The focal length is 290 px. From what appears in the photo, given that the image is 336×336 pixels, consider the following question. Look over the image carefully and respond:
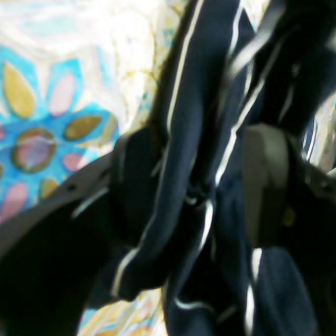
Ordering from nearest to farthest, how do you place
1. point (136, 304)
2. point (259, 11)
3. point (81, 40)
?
point (81, 40)
point (136, 304)
point (259, 11)

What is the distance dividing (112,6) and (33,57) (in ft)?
0.144

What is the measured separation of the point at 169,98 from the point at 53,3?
0.197 feet

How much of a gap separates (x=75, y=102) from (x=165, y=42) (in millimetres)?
56

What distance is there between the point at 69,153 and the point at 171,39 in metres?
0.076

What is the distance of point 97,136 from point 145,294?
4.63 inches

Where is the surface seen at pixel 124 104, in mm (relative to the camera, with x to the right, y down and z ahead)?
(-21, -32, 148)

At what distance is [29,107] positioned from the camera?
0.112 metres

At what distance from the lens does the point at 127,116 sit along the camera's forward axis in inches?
5.94

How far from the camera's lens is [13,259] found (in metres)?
0.063

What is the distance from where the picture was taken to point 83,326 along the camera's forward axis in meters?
0.156

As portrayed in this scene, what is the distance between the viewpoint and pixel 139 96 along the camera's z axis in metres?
0.147

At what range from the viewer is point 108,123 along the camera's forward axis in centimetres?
14.2

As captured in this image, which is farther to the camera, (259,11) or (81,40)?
(259,11)

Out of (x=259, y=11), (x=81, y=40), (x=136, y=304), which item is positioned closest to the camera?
(x=81, y=40)

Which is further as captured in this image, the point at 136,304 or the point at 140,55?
the point at 136,304

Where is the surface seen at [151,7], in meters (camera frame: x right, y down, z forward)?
(-0.008, -0.081, 0.144)

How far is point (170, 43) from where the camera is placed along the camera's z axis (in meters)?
0.147

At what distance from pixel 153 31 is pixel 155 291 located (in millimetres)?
168

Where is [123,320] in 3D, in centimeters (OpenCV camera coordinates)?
(-2.7, 9.6, 18.7)

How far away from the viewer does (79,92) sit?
12.7 cm

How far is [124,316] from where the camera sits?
18.7 centimetres
